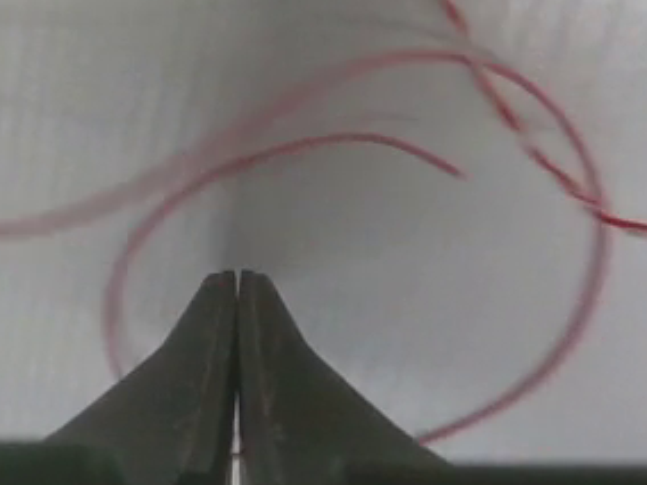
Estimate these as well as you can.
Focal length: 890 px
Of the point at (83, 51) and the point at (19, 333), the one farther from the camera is the point at (19, 333).
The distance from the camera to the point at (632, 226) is 6.1 inches.
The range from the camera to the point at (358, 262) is 6.3 inches.
